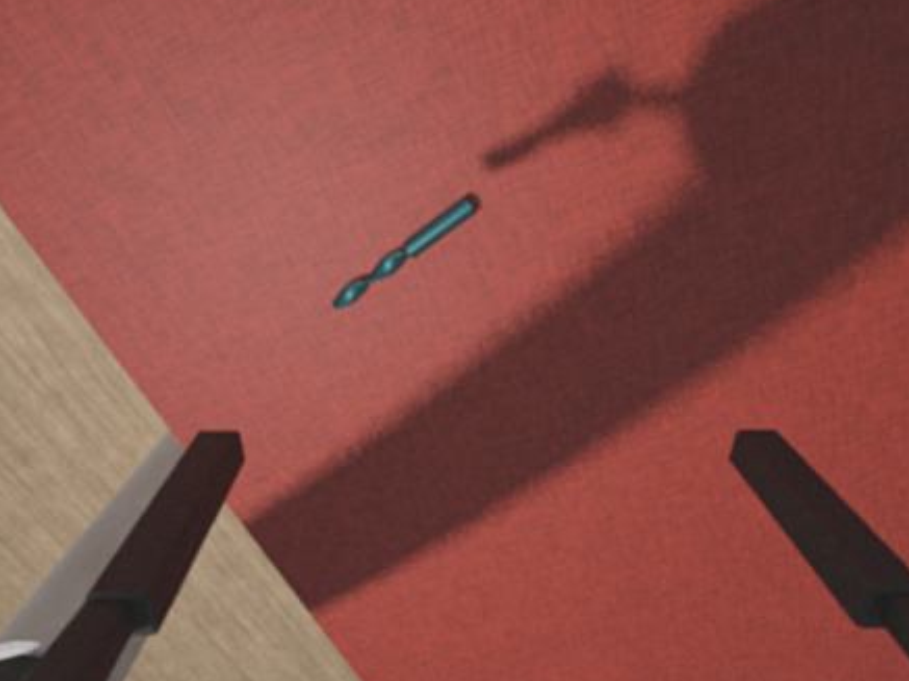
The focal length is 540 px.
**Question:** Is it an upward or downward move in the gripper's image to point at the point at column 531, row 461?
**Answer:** It's down.

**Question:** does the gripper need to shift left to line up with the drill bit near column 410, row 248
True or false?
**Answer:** True.

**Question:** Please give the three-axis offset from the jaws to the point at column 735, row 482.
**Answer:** Move 0.162 m to the right, 0.148 m down and 0.161 m forward.

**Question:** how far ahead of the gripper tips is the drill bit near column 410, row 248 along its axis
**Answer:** 0.157 m or so.

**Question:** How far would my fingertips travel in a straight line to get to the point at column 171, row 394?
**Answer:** Around 0.246 m, I'd say.

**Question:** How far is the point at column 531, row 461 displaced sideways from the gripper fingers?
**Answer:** Approximately 0.042 m to the right.

